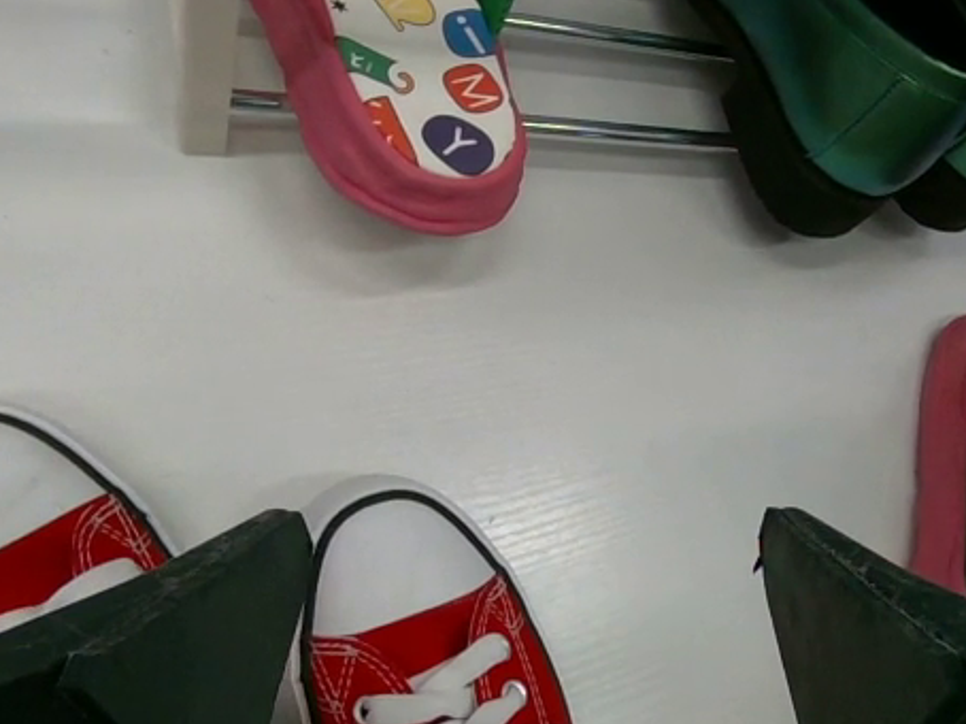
Operator: Suppose the dark teal shoe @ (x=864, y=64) stays put and the gripper edges left from the camera's view. Does the gap between them shrink?
(a) yes
(b) no
Robot: b
Operator: If a plan requires the dark teal shoe to be right of the gripper in the camera view, is that requirement met?
(a) no
(b) yes
Robot: b
Operator: If you read the image row by row starting at the top edge, which of the dark teal shoe or the sole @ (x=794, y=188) comes up first?
(a) the dark teal shoe
(b) the sole
Robot: a
Operator: If the items were numbered upward starting from the bottom of the picture, which of the dark teal shoe or the sole gets the larger number?
(a) the dark teal shoe
(b) the sole
Robot: a
